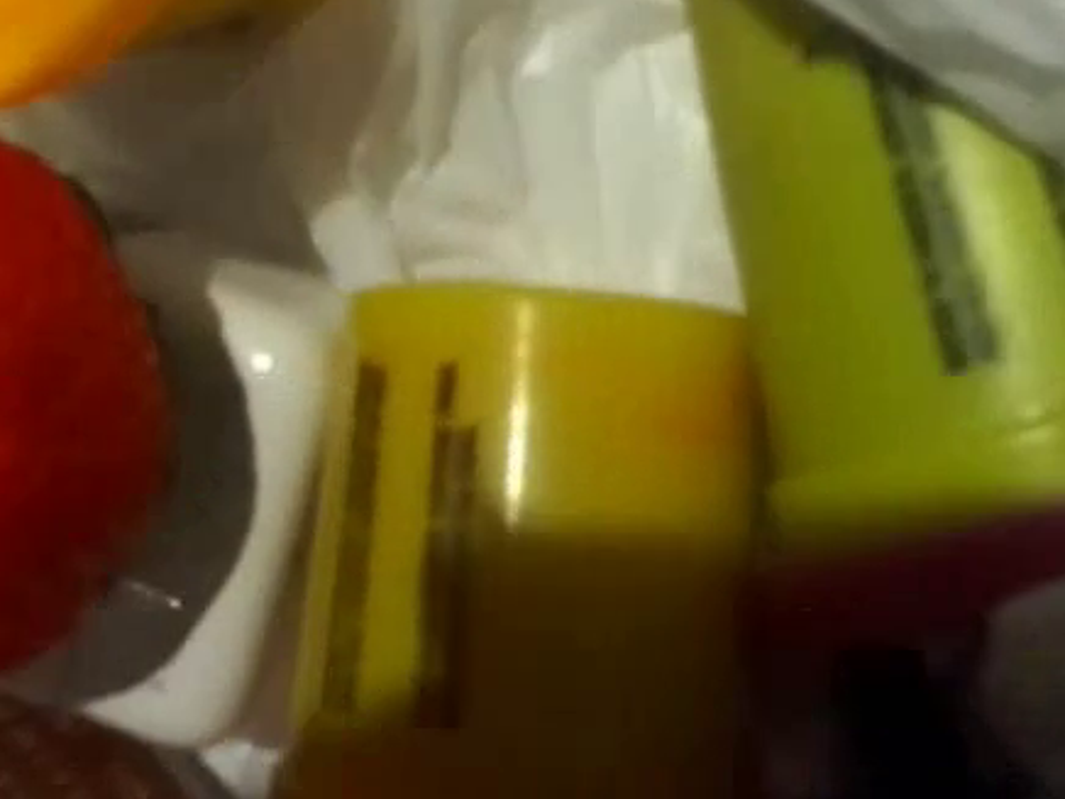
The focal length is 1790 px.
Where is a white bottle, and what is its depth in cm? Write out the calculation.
Location: (164, 656)
Edges: (128, 732), (237, 263)
Apparent size = sqrt((237 - 128)^2 + (732 - 263)^2) = 481 px
Physical size: about 4.6 cm
Distance from the camera = focal length * physical size / apparent size = 1790 * 4.6 / 481 = 17.1 cm
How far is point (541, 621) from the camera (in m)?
0.150
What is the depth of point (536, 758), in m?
0.149
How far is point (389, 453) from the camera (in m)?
0.154
